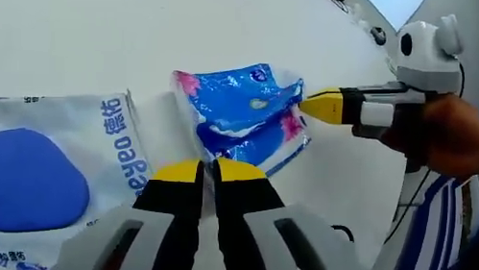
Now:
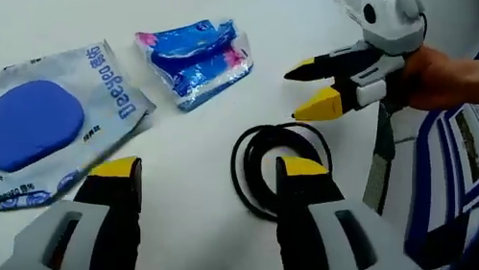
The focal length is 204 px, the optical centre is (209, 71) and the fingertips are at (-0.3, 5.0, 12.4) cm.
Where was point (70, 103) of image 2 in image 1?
[73, 177]
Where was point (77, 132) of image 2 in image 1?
[80, 215]
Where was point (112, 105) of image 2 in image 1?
[130, 197]
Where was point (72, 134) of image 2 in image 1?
[74, 217]
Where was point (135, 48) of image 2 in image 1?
[171, 99]
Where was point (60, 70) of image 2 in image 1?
[64, 123]
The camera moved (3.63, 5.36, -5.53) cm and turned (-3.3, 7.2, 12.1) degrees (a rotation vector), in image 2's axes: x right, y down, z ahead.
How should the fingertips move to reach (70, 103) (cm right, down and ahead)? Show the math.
Same point in image 1: (73, 177)
Lens distortion: too large to triangulate
Estimated depth ≈ 14.4 cm
Right of the camera ≈ -12.0 cm
Down from the camera ≈ 2.8 cm
From the fingertips = (right, down, depth) - fingertips = (-12.0, 2.8, 14.4) - (-0.3, 5.0, 12.4) = (-11.7, -2.2, 2.0) cm
If I closed now, would that point be between the fingertips? no
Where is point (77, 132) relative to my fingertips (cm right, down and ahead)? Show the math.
Same point in image 1: (80, 215)
Lens distortion: too large to triangulate
Estimated depth ≈ 13.5 cm
Right of the camera ≈ -10.8 cm
Down from the camera ≈ 5.0 cm
From the fingertips = (right, down, depth) - fingertips = (-10.8, 5.0, 13.5) - (-0.3, 5.0, 12.4) = (-10.5, 0.0, 1.1) cm
If I closed now, would that point be between the fingertips? no
